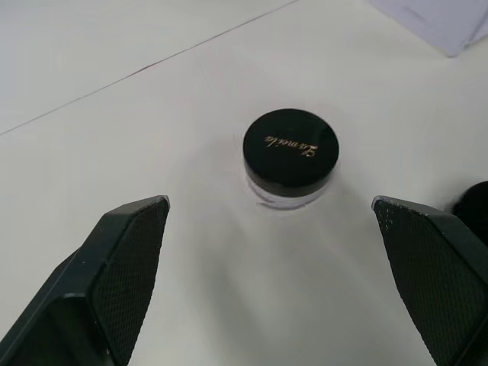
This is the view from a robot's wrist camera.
Tell me how wide the compact at (290, 144) is.
1.9 inches
how far away is the compact at (290, 144) from the camera in this shot
6.3 inches
